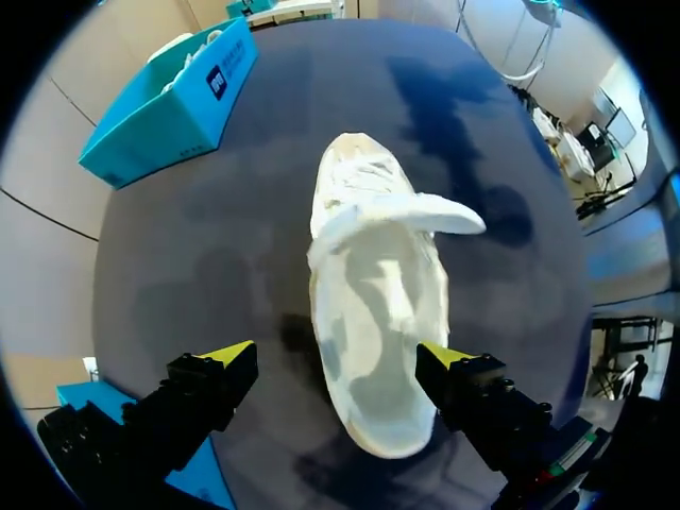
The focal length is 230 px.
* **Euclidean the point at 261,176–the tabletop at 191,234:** 12 cm.
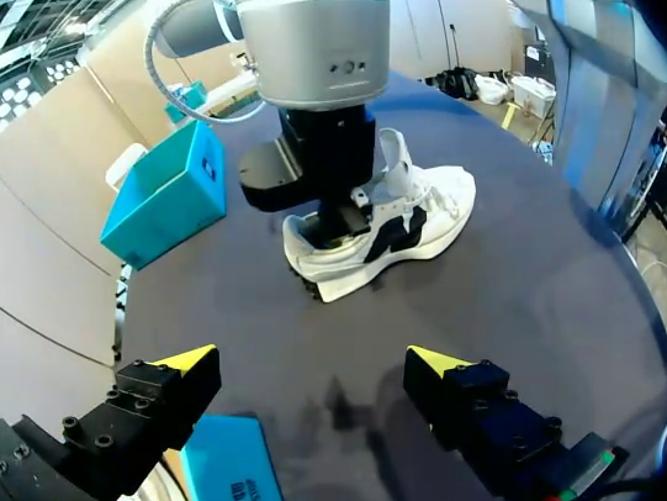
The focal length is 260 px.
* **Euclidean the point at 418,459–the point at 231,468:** 20 cm.
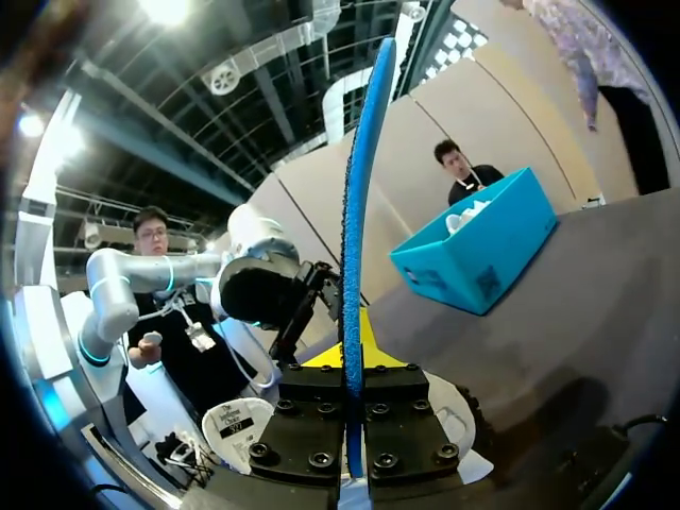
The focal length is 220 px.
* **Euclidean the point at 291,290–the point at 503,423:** 26 cm.
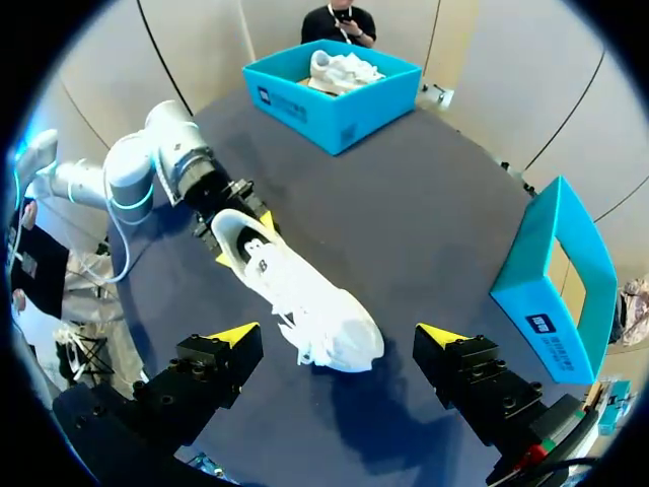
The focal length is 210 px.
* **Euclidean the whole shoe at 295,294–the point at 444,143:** 48 cm.
